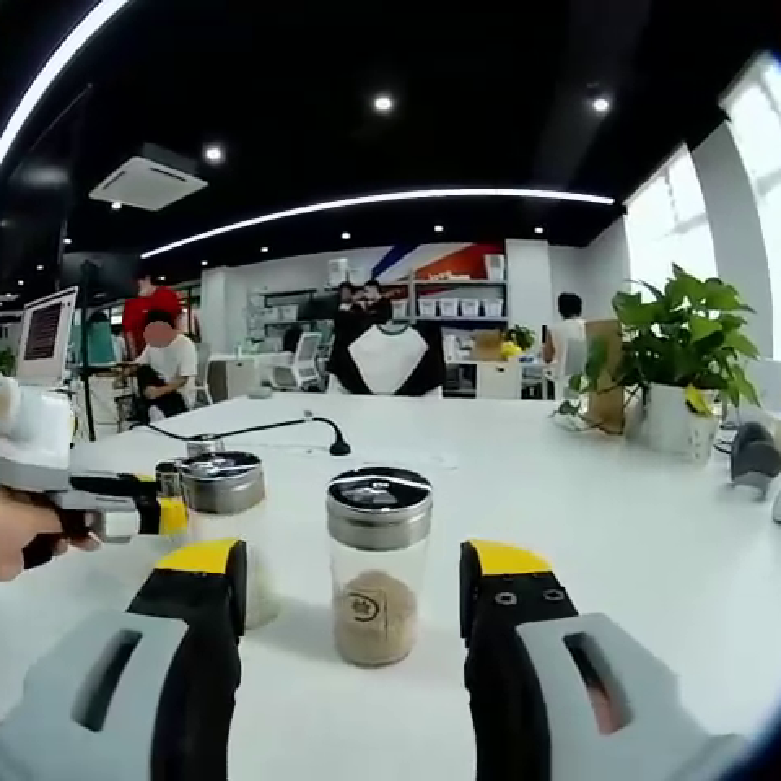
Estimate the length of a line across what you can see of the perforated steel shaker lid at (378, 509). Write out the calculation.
Real size ≈ 4.8 cm
Opposite edges: (327, 509), (430, 509)
Size in the image = 430 - 327 = 103 px
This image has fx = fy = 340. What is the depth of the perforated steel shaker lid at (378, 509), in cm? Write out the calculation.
Depth = focal length * real size / size in the image = 340 * 4.8 / 103 = 15.8 cm
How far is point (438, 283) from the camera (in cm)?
480.7
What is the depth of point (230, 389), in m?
3.477
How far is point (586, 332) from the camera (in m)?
0.744
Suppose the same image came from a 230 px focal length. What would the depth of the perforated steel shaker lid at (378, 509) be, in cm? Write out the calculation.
Depth = focal length * real size / size in the image = 230 * 4.8 / 103 = 10.7 cm
